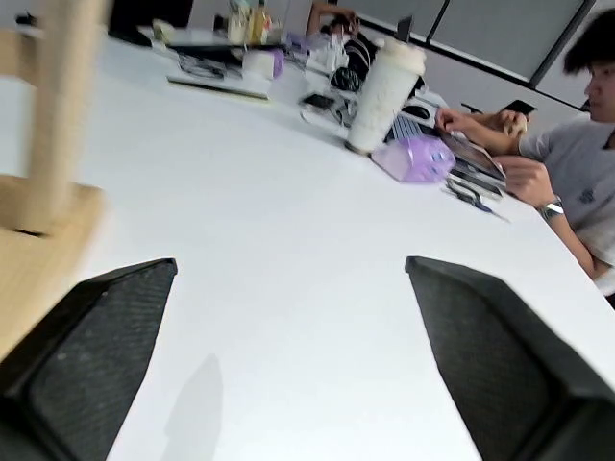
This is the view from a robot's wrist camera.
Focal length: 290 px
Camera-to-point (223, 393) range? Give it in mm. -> about 179 mm
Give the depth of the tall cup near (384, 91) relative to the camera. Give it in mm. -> about 483 mm
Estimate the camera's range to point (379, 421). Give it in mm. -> about 194 mm
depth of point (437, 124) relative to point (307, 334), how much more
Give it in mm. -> about 650 mm
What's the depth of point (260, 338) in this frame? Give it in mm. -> about 214 mm
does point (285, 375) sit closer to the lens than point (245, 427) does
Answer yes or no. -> no
